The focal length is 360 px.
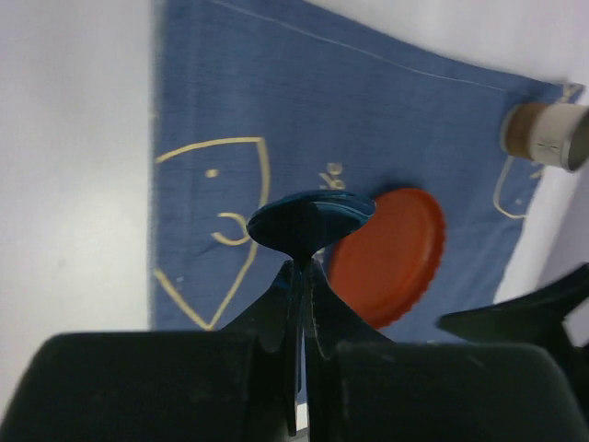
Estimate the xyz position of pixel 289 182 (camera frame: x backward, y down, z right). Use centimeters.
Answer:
(-32.3, -3.5, -0.9)

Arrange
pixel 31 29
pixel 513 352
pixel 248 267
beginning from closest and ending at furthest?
pixel 513 352 < pixel 31 29 < pixel 248 267

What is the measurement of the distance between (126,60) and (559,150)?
0.44 metres

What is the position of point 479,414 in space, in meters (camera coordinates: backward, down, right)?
(-0.029, 0.016, 0.015)

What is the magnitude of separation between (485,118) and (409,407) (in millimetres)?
466

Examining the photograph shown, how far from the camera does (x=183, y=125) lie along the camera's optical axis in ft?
0.86

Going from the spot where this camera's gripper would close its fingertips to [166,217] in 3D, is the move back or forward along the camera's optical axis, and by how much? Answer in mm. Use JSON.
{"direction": "forward", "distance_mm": 132}

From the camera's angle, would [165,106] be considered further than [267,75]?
No

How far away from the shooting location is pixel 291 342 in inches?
2.87

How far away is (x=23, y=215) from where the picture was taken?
0.24 metres

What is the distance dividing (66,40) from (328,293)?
0.23 metres

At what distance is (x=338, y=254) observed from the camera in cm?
38.0

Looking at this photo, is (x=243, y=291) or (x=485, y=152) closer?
(x=243, y=291)

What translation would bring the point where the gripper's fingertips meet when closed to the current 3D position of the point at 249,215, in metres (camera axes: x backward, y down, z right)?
(-0.165, -0.025, -0.044)

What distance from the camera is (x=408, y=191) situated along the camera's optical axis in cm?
39.1

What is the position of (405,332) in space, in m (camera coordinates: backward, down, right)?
(-0.504, 0.156, 0.149)

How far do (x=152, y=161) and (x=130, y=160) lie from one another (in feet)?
0.05

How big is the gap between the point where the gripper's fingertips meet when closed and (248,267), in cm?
19.3

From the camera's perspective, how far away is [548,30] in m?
0.42

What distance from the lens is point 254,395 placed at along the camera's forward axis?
0.143ft

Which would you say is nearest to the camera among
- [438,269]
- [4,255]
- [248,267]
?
[4,255]

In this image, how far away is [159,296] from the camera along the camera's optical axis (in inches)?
11.92

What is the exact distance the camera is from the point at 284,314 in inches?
3.49

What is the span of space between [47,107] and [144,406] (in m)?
0.26

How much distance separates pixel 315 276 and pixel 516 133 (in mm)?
429

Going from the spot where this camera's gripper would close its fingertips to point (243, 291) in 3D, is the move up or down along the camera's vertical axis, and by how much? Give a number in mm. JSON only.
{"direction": "down", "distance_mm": 47}

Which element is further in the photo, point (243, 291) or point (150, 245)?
point (243, 291)
